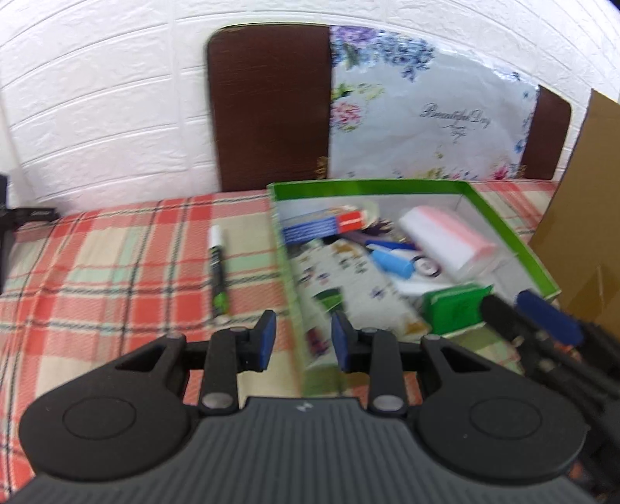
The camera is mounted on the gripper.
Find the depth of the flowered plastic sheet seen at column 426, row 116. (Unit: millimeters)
415 millimeters
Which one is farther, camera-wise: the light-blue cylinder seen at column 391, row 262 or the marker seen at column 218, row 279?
the marker
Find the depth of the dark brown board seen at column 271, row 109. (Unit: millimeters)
371 millimeters
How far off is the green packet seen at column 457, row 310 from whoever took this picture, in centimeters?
22.8 centimeters
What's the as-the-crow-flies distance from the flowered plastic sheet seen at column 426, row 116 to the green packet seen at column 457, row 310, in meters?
0.341 meters
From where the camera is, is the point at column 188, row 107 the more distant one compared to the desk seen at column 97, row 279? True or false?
true
